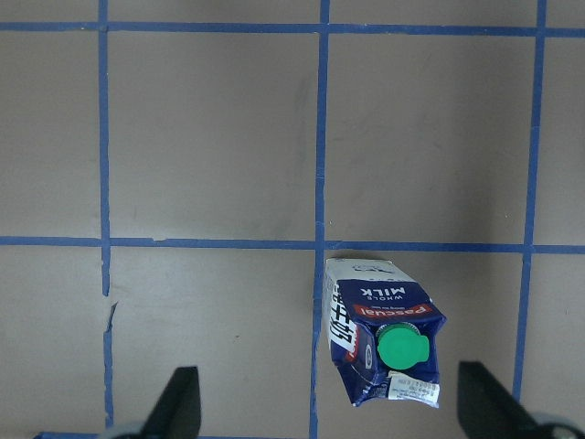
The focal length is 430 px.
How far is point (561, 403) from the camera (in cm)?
49.8
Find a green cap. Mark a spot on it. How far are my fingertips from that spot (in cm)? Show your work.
Where the fingertips would meet: at (325, 372), depth ≈ 16.0 cm
Green cap: at (403, 347), depth ≈ 29.6 cm
Ahead = object depth − fingertip depth = 29.6 − 16.0 = 13.6 cm
Right of the fingertips ≈ 6.4 cm
Down from the fingertips ≈ 3.2 cm
Total distance = √(ahead² + right² + down²) = √(13.6² + 6.4² + 3.2²) = 15.4 cm
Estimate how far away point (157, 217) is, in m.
0.481
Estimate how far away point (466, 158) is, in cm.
47.2
